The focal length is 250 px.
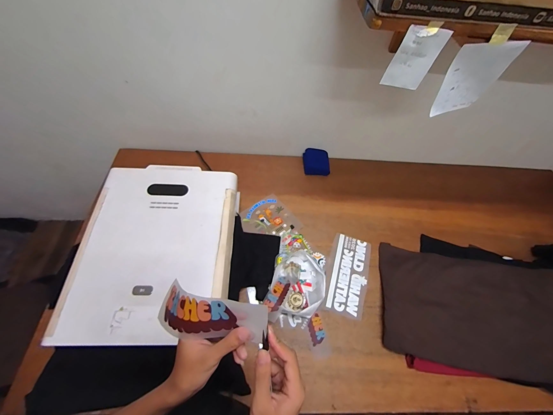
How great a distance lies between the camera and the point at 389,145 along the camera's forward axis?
3.534 feet

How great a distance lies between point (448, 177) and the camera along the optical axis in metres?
1.121

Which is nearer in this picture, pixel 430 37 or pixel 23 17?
pixel 430 37

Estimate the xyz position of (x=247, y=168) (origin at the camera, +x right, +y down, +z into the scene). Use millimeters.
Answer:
(-125, -168, 1071)

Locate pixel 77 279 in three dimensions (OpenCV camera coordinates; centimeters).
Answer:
(-50.1, 18.2, 62.3)

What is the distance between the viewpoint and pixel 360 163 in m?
1.123

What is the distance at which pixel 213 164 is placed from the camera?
106.8cm

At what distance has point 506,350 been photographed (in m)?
0.711

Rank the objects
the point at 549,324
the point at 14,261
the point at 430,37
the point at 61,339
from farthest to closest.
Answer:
the point at 14,261 → the point at 549,324 → the point at 61,339 → the point at 430,37

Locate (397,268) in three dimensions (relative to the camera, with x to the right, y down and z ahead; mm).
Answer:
(420, 213, 863)

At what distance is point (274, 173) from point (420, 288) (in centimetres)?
68.7

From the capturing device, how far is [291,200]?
100.1 centimetres

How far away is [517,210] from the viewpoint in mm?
1048

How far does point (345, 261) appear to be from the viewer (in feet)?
2.896

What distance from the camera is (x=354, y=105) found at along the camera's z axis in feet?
3.194

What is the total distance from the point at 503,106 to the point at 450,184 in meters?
0.336

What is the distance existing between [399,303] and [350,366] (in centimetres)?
25.9

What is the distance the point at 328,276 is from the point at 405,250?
31.1 centimetres

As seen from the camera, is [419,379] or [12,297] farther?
[12,297]

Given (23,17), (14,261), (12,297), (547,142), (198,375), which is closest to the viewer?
(198,375)

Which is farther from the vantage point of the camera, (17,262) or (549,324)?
(17,262)

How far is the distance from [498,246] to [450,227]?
0.182 metres

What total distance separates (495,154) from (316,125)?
2.756 feet
